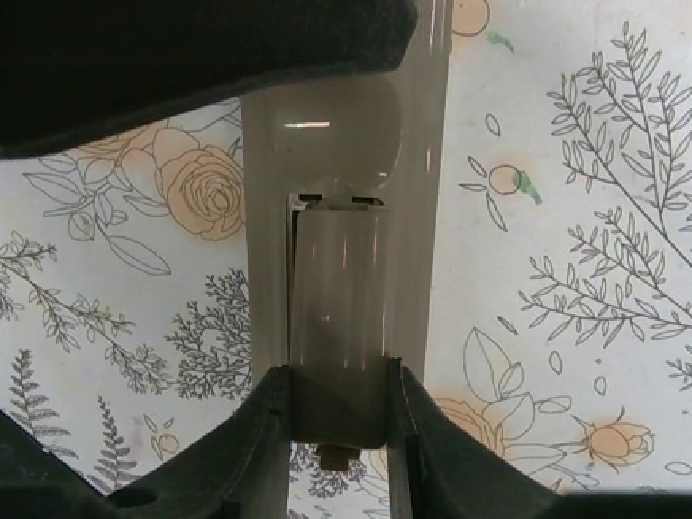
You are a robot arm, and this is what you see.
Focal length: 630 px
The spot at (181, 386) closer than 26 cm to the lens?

Yep.

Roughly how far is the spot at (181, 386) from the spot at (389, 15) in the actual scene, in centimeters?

About 14.0 cm.

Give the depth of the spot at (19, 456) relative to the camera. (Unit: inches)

About 8.8 in.

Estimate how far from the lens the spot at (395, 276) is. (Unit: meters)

About 0.146 m.

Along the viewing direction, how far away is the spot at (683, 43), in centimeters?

About 14.9 cm.

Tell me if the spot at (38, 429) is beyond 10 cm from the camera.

Yep.

